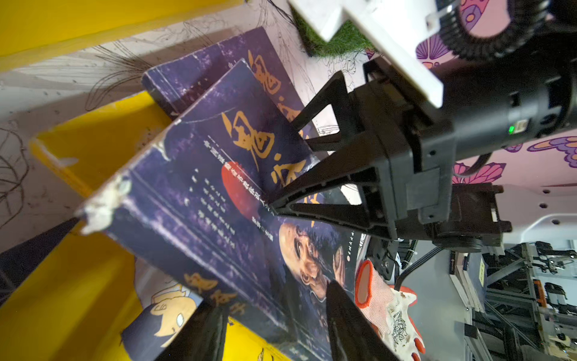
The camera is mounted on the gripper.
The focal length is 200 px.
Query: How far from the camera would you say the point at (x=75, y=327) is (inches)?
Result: I'd say 3.7 inches.
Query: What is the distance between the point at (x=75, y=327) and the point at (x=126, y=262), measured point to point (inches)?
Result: About 1.2 inches, straight-line.
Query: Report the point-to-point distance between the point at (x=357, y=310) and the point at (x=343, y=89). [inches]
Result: About 5.5 inches apart.
